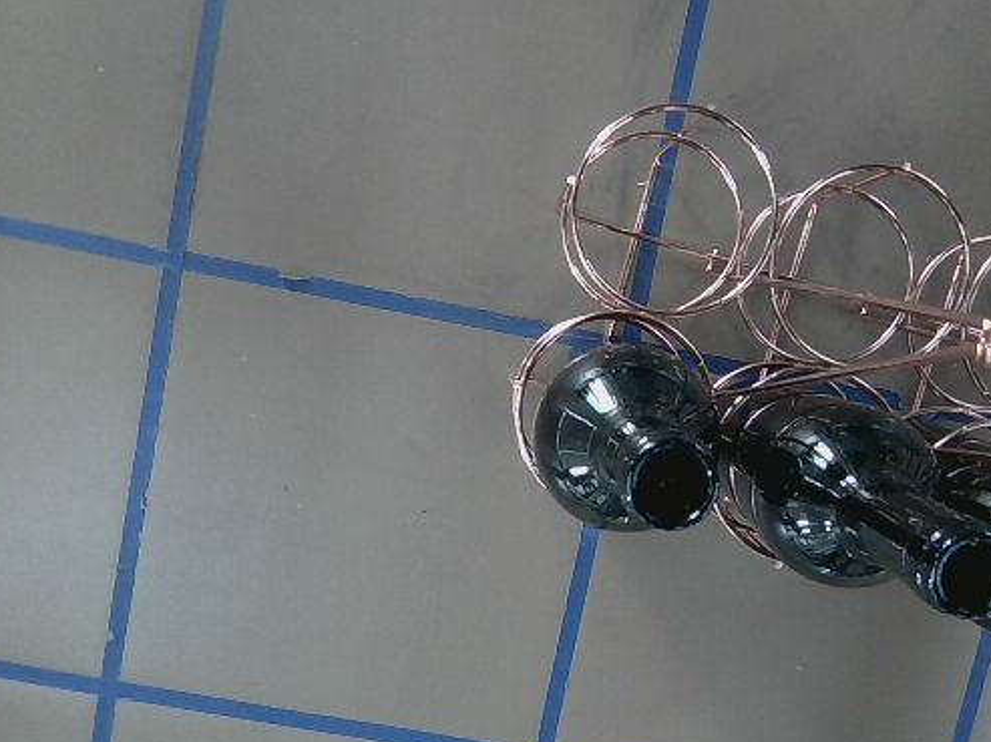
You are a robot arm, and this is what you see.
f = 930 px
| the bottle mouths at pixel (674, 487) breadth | 2.4 centimeters |
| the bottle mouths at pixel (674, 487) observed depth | 25.5 centimeters |
